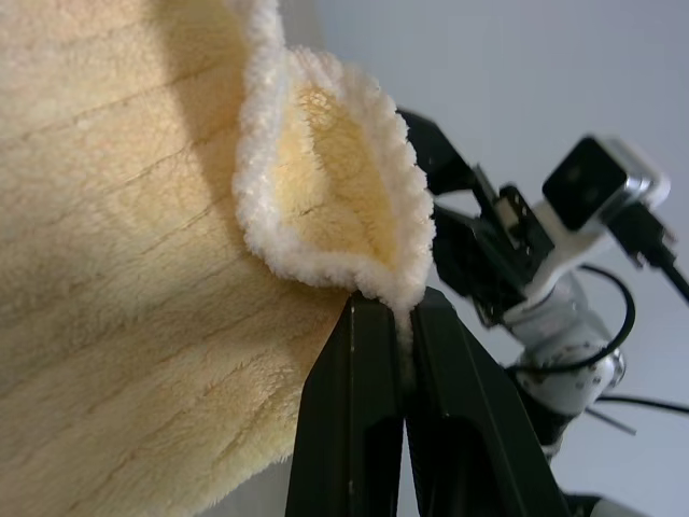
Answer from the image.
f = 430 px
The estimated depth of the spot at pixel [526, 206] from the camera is 23 centimetres.
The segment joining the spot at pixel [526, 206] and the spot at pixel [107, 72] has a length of 20 centimetres.
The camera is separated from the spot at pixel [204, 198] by 10 centimetres.
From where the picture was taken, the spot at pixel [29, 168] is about 8 centimetres away.
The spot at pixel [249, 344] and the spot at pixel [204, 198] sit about 4 centimetres from each other.
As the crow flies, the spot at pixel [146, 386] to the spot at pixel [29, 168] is 5 centimetres.
